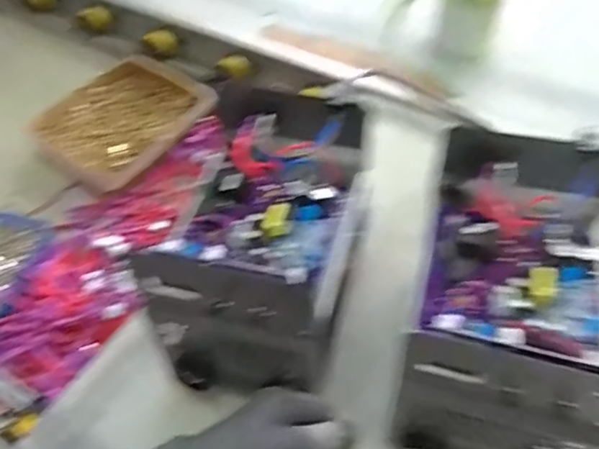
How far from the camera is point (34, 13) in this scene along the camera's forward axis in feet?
3.441

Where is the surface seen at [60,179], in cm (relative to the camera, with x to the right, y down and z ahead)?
(-34.7, -6.5, 84.2)

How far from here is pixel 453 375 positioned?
40.0 centimetres

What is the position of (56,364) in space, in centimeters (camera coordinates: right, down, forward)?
(-26.4, 15.2, 63.0)

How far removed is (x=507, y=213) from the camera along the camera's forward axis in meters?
0.439

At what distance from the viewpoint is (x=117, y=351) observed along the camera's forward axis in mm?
590

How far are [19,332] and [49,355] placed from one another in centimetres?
4.5

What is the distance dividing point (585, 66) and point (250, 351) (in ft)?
2.170

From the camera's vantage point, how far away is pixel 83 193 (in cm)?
83.2

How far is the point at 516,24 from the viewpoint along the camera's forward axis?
0.865m

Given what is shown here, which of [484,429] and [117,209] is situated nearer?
[484,429]

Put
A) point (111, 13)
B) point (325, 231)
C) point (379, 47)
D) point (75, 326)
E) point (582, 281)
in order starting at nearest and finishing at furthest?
1. point (582, 281)
2. point (325, 231)
3. point (75, 326)
4. point (379, 47)
5. point (111, 13)

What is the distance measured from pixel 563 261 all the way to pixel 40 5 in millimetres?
996

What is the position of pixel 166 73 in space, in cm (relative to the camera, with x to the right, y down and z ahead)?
(-20.8, -23.8, 90.8)

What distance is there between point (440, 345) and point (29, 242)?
54.8 centimetres

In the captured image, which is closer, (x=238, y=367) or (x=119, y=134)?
(x=238, y=367)

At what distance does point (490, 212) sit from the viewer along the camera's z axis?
0.448 metres

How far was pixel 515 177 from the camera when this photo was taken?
469mm

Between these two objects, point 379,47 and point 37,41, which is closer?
point 379,47

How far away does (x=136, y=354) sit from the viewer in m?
0.587

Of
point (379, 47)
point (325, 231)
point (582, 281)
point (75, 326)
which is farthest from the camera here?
point (379, 47)

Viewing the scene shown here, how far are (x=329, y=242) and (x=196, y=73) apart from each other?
1.674 ft

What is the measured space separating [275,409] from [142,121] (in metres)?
0.588
